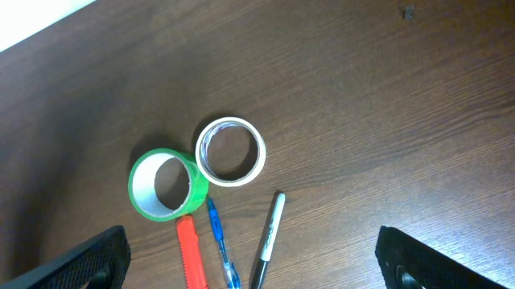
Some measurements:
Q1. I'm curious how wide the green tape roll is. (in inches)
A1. That'd be about 4 inches.

